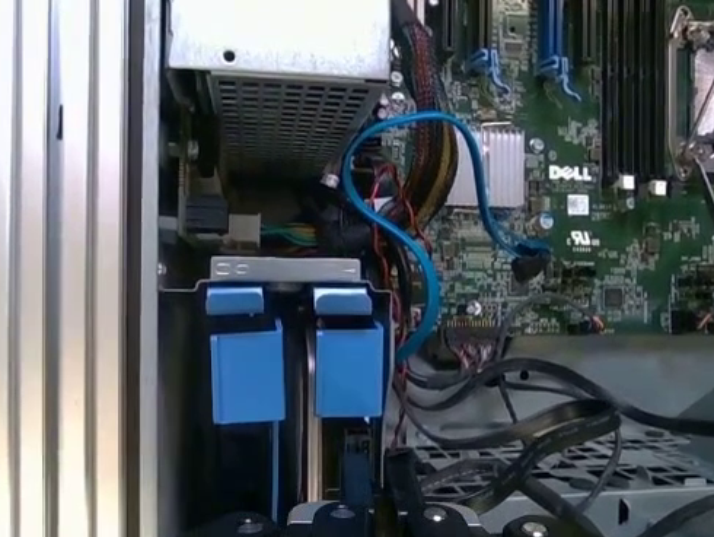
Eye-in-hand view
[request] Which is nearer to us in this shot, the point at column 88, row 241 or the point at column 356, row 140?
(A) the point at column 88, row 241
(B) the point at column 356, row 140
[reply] B
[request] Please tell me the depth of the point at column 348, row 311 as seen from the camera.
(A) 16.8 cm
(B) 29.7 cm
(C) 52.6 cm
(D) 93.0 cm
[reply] A
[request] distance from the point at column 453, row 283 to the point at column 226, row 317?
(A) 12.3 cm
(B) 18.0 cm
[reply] B
